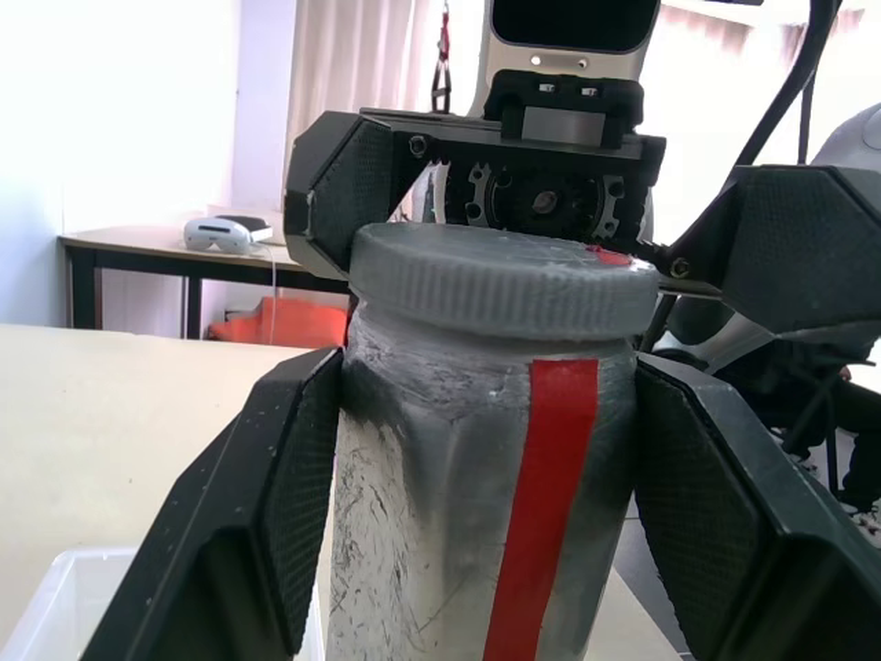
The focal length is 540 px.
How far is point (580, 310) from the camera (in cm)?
7.3
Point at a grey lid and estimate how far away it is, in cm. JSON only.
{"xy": [493, 282], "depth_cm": 7.2}
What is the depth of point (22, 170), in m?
0.88
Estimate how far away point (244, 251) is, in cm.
104.1
